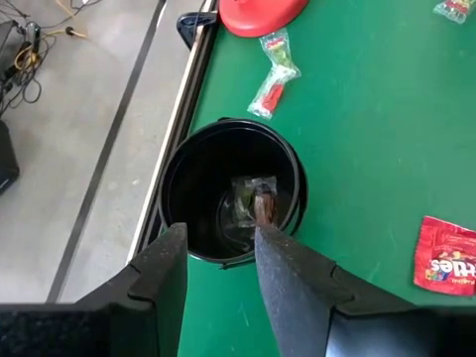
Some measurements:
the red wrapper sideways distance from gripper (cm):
right: 23
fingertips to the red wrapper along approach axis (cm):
15
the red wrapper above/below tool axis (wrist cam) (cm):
down: 11
